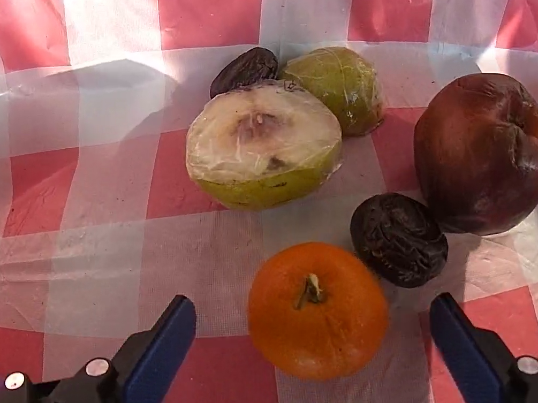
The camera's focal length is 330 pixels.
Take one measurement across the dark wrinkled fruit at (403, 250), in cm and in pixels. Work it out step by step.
Physical span ≈ 3.8 cm
Edges: (369, 197), (425, 283)
Span in pixels = √((425 − 369)² + (283 − 197)²) = 103 px
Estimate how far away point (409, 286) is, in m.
0.110
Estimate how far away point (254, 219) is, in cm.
14.2
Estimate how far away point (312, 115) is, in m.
0.129
